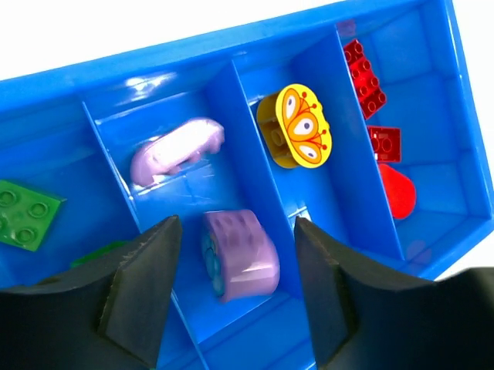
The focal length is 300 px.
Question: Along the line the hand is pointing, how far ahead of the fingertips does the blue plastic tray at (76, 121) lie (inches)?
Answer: 2.3 inches along the approach axis.

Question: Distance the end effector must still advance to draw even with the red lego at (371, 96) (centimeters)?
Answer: Roughly 15.0 centimeters ahead of the tips.

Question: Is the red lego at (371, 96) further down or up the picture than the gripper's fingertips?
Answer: The red lego at (371, 96) is further up in the picture.

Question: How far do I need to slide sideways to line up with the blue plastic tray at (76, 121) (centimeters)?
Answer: Looks like 9.3 centimeters left.

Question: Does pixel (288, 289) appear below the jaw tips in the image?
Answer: Yes.

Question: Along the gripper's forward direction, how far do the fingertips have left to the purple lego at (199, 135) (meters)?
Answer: About 0.067 meters along the axis.

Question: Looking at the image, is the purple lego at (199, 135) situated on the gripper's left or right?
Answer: Left!

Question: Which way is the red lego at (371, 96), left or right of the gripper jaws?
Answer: I'm going with right.

